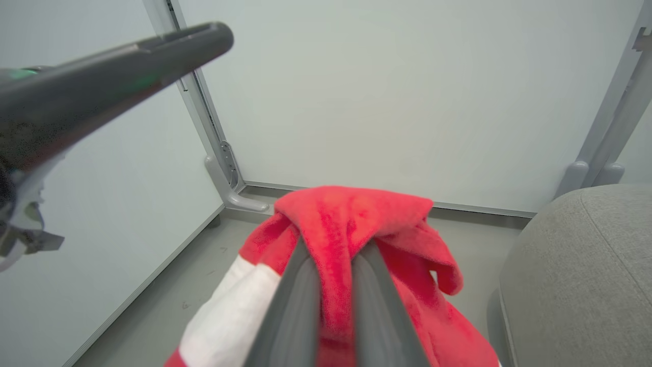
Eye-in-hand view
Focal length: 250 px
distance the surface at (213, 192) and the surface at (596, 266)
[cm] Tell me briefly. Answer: Roughly 81.5 centimeters in a straight line.
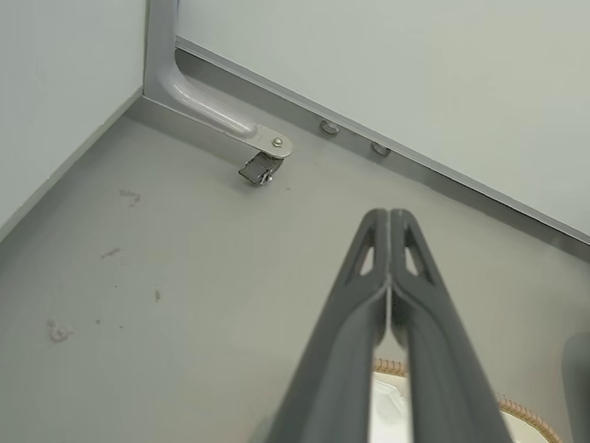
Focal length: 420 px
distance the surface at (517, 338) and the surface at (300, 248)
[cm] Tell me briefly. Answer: Roughly 38.6 centimeters in a straight line.
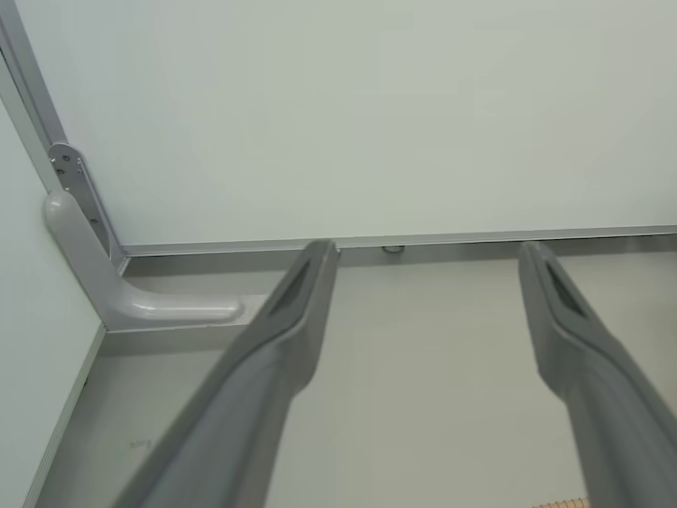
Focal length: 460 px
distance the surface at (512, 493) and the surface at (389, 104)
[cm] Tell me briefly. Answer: Roughly 46.3 centimeters in a straight line.
